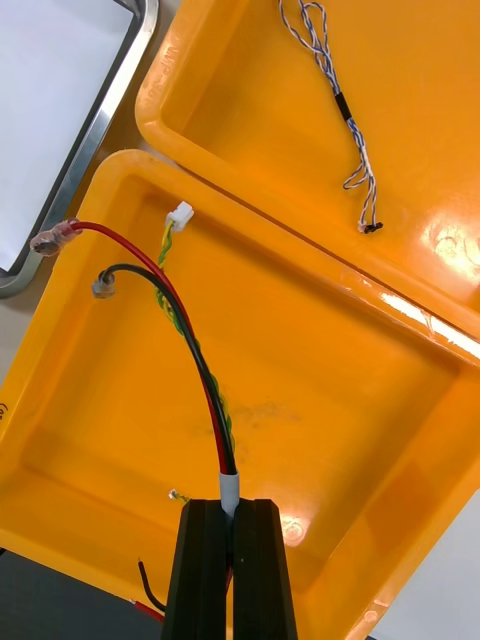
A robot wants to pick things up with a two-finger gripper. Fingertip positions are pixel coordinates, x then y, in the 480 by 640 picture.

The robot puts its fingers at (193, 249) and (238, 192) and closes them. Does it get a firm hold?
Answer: No

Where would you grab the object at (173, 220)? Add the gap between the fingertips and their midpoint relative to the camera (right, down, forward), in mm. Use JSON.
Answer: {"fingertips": [[158, 251], [202, 193]], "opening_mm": 46, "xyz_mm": [-33, -62, 253]}

